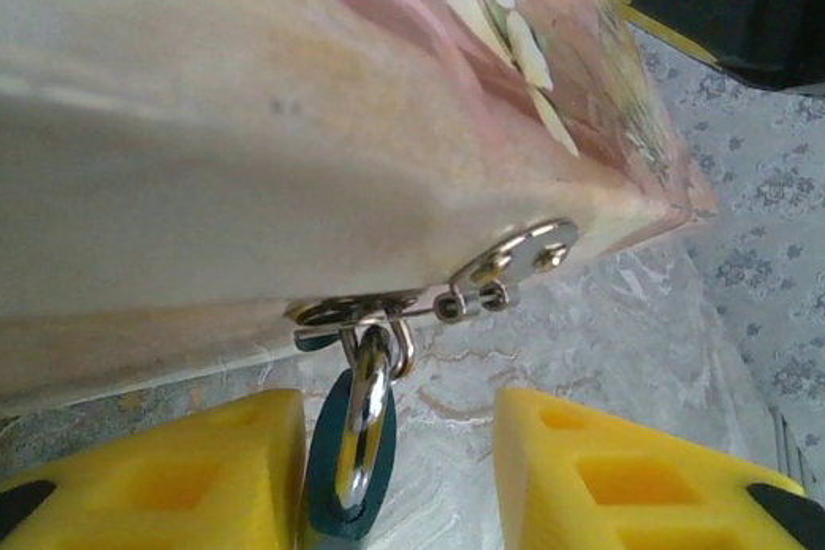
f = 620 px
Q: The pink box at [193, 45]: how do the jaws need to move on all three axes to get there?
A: Left: 12 millimetres, up: 64 millimetres and back: 34 millimetres.
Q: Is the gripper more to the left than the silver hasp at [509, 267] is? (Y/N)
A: Y.
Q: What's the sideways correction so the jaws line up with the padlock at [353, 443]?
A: Left: 6 millimetres.
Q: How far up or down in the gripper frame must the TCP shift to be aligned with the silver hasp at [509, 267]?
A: Up: 33 millimetres.
